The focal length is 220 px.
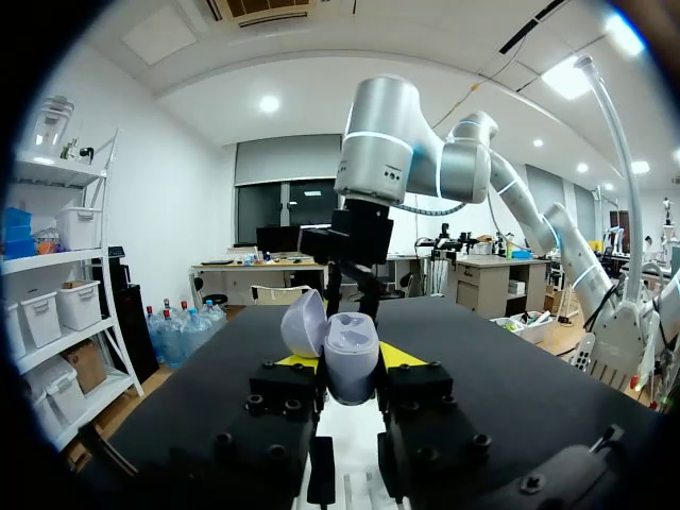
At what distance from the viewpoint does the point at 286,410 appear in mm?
63

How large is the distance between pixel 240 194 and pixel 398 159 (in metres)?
3.24

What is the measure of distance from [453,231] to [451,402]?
310.9 centimetres

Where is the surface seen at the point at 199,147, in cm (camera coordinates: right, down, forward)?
(-197.1, -146.5, 215.3)

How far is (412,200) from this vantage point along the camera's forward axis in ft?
9.49

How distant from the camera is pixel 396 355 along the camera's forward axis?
10.1 cm

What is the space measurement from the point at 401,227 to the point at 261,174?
81.60 inches

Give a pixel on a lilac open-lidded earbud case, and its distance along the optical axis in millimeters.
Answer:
[351,352], 93 millimeters

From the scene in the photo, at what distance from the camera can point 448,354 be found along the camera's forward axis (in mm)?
351

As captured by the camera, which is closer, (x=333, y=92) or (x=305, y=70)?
(x=305, y=70)

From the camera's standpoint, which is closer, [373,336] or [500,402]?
[373,336]

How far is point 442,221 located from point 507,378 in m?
2.89

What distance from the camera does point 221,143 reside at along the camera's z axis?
2594 mm

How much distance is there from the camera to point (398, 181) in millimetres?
259

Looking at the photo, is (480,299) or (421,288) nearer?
(480,299)

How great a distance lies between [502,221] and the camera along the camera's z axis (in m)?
2.81

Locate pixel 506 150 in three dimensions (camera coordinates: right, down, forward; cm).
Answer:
(246.3, -172.7, 259.1)

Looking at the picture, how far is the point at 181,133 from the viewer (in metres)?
1.73
